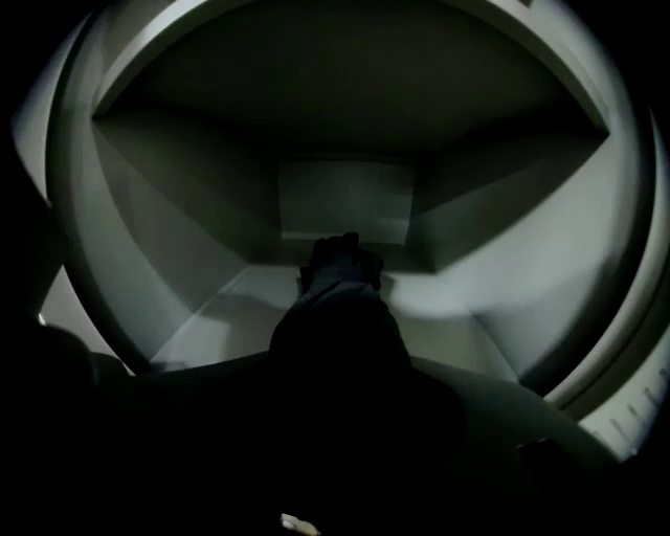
(1) Depth to pixel column 271, row 174, please. Give it in cm. Just the number.
Solution: 30.1
(2) Is pixel column 471, row 305 at less than 11 centimeters from the camera?
Solution: No.
(3) I'm trying to tell which is farther from the camera, pixel column 394, row 261 or pixel column 406, row 209.
Solution: pixel column 406, row 209
(4) Which one is farther, camera-wise: pixel column 253, row 248 or pixel column 433, row 199?
Solution: pixel column 253, row 248
(5) Depth to pixel column 383, row 184, please. Give it in cm. Just the number.
Solution: 31.8
(6) distance from pixel column 383, row 184 to pixel column 406, row 209 in cm? Just the number.
Solution: 7.8
